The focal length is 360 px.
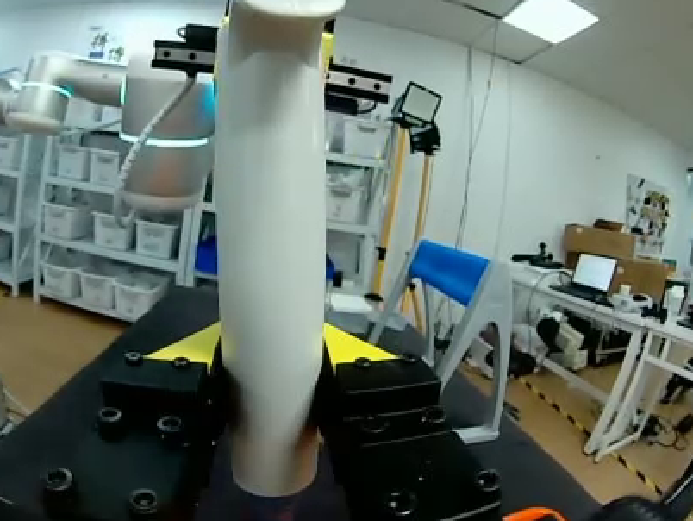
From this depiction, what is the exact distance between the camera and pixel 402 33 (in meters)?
2.626

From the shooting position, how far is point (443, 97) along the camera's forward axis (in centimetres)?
277.3

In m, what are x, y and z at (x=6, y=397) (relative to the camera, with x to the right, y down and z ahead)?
(-1.402, 0.713, 0.986)

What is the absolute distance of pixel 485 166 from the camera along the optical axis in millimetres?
2932

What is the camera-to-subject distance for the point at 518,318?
10.172ft

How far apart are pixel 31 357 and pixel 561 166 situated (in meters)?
4.416

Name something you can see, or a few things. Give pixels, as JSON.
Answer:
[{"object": "pipette", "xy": [276, 223]}]

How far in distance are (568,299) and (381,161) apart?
1.453m

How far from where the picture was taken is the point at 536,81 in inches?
115.54

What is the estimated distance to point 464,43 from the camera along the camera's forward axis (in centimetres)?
271.0

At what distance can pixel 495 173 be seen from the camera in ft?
9.711

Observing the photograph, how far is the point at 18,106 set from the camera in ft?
1.517

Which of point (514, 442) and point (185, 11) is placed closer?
point (514, 442)

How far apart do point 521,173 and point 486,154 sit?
42.1 centimetres

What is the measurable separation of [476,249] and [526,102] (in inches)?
57.88

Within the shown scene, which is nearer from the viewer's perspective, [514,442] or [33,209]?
[514,442]

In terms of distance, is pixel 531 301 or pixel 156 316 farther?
pixel 531 301

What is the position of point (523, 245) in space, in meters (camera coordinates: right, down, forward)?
(1.656, -0.069, 3.117)
